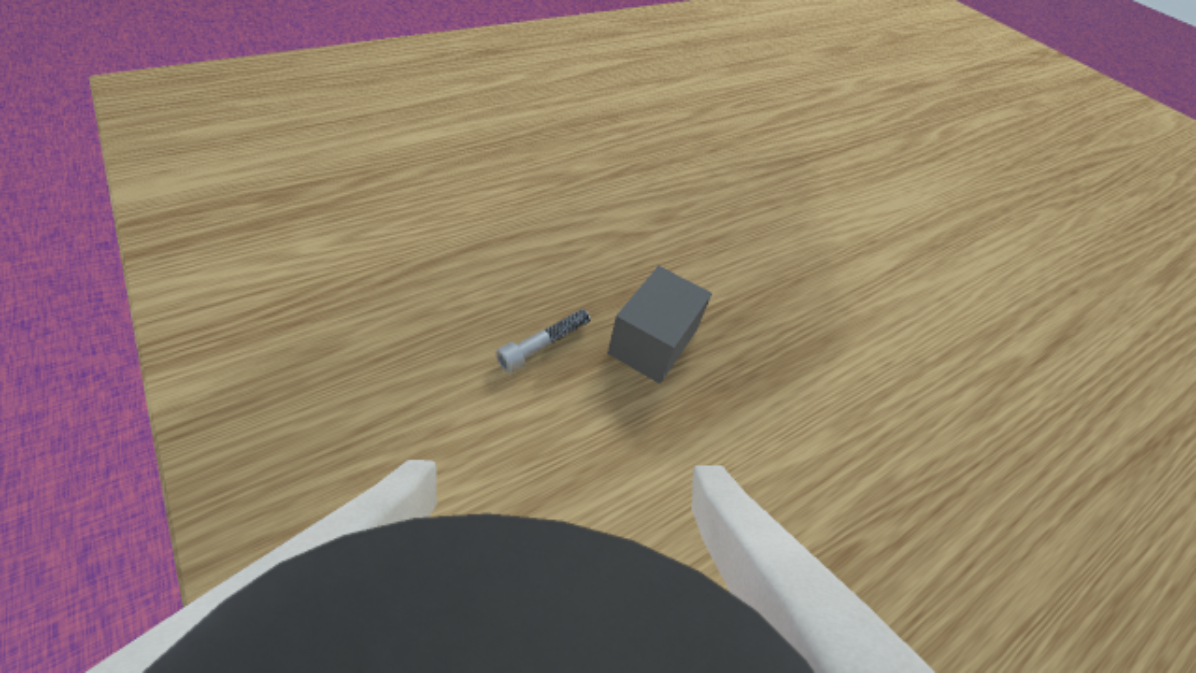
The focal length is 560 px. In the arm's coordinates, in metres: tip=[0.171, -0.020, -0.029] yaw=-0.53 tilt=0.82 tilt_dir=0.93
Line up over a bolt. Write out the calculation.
Bolt: at (518, 354)
Where the gripper would land, going straight down: (549, 565)
Error right in the image ~ -0.021 m
Error up in the image ~ 0.086 m
Image right, in the arm's axes = (cos(yaw), sin(yaw)) = (cos(-0.53), sin(-0.53)) = (0.863, -0.506)
Image up, in the arm's axes = (-sin(yaw), cos(yaw)) = (0.506, 0.863)
Move = error right * image right + error up * image up = -0.021 * (0.863, -0.506) + 0.086 * (0.506, 0.863) = (0.025, 0.085) m
Goal = tip + move = (0.171, -0.020) + (0.025, 0.085) = (0.196, 0.065) m
Length of the move = sqrt(0.025**2 + 0.085**2) = 0.089 m
Lined up to begin with (within 0.02 m)? 0.089 >= 0.02, so no
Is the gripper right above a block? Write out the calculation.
Block: at (658, 324)
Where the gripper would land, going straight down: (549, 565)
Error right in the image ~ 0.039 m
Error up in the image ~ 0.097 m
Image right, in the arm's axes = (cos(yaw), sin(yaw)) = (cos(-0.53), sin(-0.53)) = (0.863, -0.506)
Image up, in the arm's axes = (-sin(yaw), cos(yaw)) = (0.506, 0.863)
Move = error right * image right + error up * image up = 0.039 * (0.863, -0.506) + 0.097 * (0.506, 0.863) = (0.083, 0.064) m
Goal = tip + move = (0.171, -0.020) + (0.083, 0.064) = (0.254, 0.044) m
Length of the move = sqrt(0.083**2 + 0.064**2) = 0.105 m
Lined up (within 0.02 m)? 0.105 >= 0.02, so no
